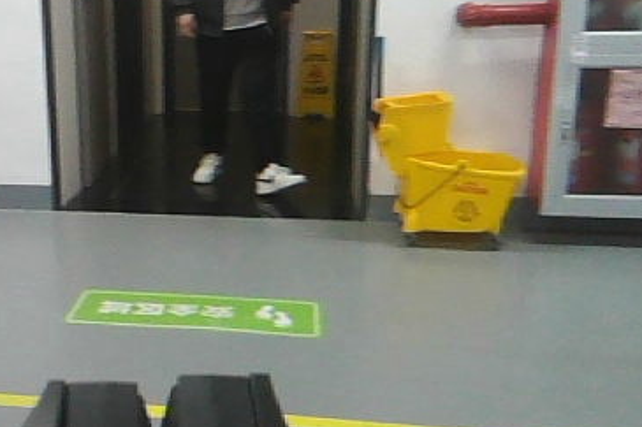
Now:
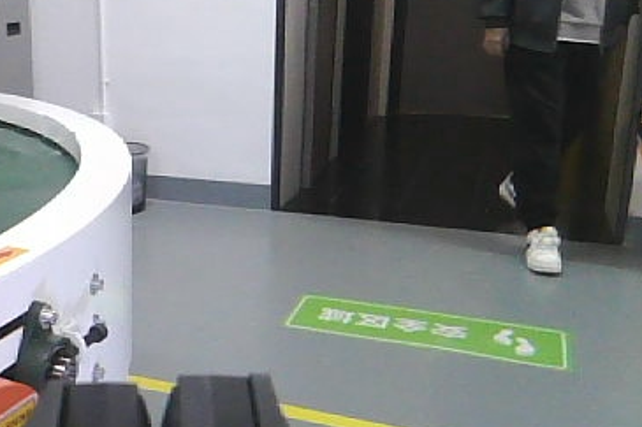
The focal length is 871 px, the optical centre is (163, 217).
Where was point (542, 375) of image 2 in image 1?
[297, 343]
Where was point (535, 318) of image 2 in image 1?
[292, 293]
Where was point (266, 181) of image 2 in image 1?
[46, 182]
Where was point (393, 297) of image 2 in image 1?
[168, 285]
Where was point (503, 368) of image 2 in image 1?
[264, 341]
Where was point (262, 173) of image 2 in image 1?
[42, 174]
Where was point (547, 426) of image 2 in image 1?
[300, 389]
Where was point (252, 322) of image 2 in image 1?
[32, 322]
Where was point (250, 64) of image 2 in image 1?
[20, 66]
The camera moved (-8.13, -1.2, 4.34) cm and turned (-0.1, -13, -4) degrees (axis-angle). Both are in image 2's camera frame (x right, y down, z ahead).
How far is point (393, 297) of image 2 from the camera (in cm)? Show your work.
Match in image 1: (168, 285)
Lens distortion: small
Without the rotation = (168, 285) rotated by (0.1, 13, 4) degrees = (364, 293)
Parallax in x = 364 - 393 = -29 px
Pixels from centre = 364 - 163 = 201 px
Depth = (focal length * move right - pixels from centre * move ahead) / parallax = (871 * (-8.13) - 201 * 4.34) / (-29) = (-7081.23 - 872.34) / (-29) = -7953.57 / (-29) = 274.3 cm
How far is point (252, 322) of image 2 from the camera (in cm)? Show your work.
Match in image 1: (32, 322)
Lens distortion: small
Without the rotation = (32, 322) rotated by (0.1, 13, 4) degrees = (224, 317)
Parallax in x = 224 - 252 = -28 px
Pixels from centre = 224 - 163 = 61 px
Depth = (focal length * move right - pixels from centre * move ahead) / parallax = (871 * (-8.13) - 61 * 4.34) / (-28) = (-7081.23 - 264.74) / (-28) = -7345.97 / (-28) = 262.4 cm
